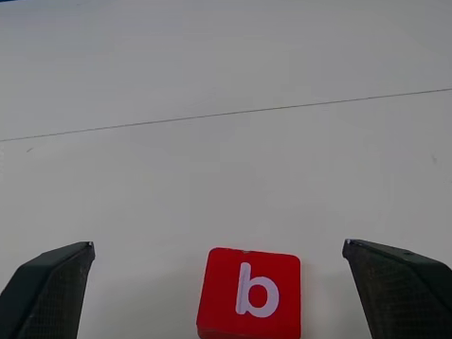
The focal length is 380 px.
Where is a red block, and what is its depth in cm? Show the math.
Pixel: (249, 308)
Edges: (202, 293), (299, 304)
Size in pixels = √((299 - 202)² + (304 - 293)²) = 98 px
Physical size ≈ 3.1 cm
Distance from the camera = focal length · physical size / size in pixels = 380 · 3.1 / 98 = 12.0 cm
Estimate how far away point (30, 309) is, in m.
0.07
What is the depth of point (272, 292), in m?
0.12
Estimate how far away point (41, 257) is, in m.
0.09
